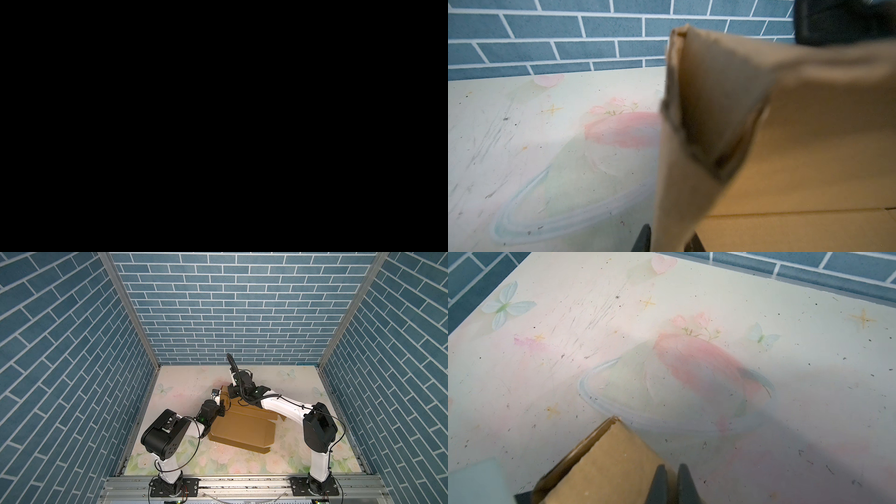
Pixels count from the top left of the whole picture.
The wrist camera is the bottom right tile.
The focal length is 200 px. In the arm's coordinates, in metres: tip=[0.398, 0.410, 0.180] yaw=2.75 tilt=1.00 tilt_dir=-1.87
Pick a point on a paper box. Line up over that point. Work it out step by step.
Paper box: at (606, 470)
Spot straight below the gripper: (689, 480)
Error right in the image ≈ -0.030 m
Error up in the image ≈ 0.003 m
Image right, in the arm's axes = (cos(yaw), sin(yaw)) = (cos(2.75), sin(2.75)) = (-0.924, 0.382)
Image up, in the arm's axes = (-sin(yaw), cos(yaw)) = (-0.382, -0.924)
Move = error right * image right + error up * image up = -0.030 * (-0.924, 0.382) + 0.003 * (-0.382, -0.924) = (0.027, -0.014) m
Goal = tip + move = (0.398, 0.410) + (0.027, -0.014) = (0.425, 0.396) m
Distance to move = sqrt(0.027^2 + (-0.014)^2) = 0.030 m
Lined up already (within 0.02 m)? 0.030 >= 0.02, so no
